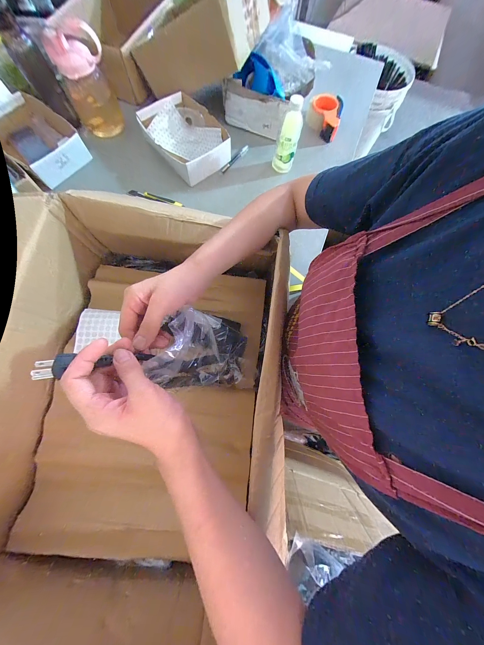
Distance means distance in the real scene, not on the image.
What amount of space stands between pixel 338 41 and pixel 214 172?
3.805 feet

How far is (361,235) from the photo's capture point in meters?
0.221

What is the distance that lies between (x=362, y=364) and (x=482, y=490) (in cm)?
9.8

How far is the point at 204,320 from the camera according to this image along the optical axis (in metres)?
0.334

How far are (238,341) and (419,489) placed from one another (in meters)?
0.267

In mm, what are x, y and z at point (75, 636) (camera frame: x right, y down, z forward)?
(-184, 346, 237)

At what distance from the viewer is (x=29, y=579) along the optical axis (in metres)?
0.292

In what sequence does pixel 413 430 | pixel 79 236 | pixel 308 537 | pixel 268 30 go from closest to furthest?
pixel 413 430
pixel 308 537
pixel 79 236
pixel 268 30

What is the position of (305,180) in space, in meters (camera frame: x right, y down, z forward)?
(0.103, -0.230, 0.348)

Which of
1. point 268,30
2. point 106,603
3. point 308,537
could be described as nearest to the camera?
point 106,603

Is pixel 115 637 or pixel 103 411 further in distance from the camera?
pixel 115 637

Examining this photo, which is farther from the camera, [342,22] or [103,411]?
[342,22]

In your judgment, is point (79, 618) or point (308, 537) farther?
point (308, 537)

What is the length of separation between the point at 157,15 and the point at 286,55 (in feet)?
1.137

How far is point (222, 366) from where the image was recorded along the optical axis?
1.026 ft

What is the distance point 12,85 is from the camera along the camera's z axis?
0.595m

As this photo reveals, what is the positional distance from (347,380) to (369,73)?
1236mm

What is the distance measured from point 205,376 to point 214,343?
0.165 feet

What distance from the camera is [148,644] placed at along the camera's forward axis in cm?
23.8

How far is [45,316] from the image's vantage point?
363 millimetres

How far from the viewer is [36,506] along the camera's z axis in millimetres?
339

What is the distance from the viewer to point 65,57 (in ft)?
1.738

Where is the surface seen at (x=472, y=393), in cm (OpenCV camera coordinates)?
(15.7, 4.9, 14.7)
